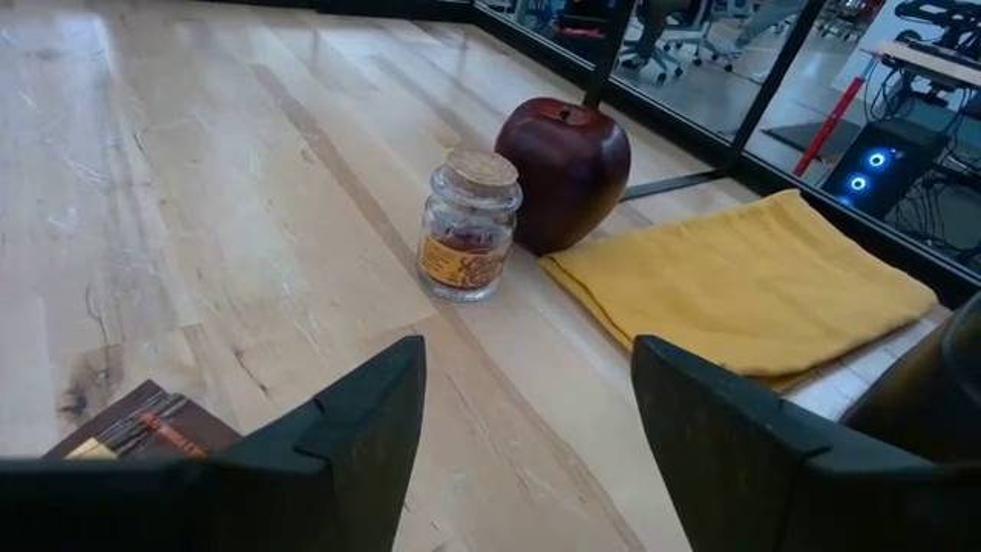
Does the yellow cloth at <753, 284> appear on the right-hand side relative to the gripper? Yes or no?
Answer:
yes
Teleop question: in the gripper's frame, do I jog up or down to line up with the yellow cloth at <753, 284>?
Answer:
down
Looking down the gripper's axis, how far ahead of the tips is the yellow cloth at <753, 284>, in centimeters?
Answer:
16 cm
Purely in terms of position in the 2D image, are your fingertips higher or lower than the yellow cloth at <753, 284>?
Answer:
lower
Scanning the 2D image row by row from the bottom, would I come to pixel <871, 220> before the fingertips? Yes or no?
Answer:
no
